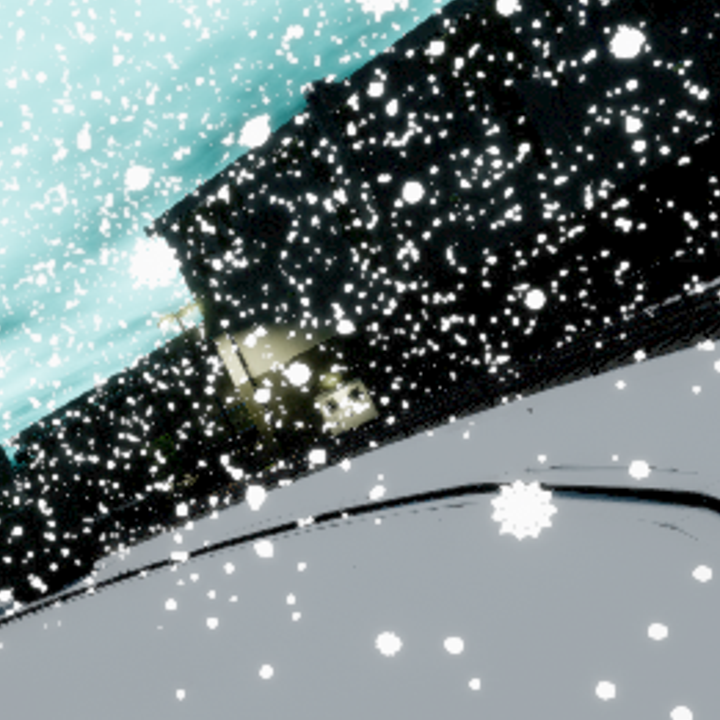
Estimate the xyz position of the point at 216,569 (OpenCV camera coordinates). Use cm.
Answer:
(-374, 538, 2189)

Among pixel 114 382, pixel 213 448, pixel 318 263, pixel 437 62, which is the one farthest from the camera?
pixel 114 382

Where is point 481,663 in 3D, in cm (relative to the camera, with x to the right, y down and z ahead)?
(108, 294, 872)

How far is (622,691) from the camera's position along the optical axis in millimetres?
7087

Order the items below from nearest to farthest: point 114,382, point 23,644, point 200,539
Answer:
point 23,644 < point 200,539 < point 114,382

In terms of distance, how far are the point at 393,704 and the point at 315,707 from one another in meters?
1.15

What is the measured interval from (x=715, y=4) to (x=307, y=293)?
2121 centimetres

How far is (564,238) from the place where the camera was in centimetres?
3980

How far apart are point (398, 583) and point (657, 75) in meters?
33.3

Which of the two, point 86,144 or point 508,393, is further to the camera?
point 508,393

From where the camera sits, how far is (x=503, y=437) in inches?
820

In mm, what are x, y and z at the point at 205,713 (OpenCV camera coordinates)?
(-1956, 4433, 10580)

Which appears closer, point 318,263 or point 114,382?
point 318,263

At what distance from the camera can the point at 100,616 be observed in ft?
74.5

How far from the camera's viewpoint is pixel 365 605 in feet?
41.2

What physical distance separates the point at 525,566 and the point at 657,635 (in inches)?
161

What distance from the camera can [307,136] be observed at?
46463 mm

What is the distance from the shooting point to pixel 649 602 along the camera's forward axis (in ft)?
28.3

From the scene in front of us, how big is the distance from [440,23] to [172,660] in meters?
35.3

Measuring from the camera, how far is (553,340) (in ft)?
137

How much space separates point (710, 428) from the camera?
43.4ft

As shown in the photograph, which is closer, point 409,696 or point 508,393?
point 409,696

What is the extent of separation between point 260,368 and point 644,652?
43.8 m
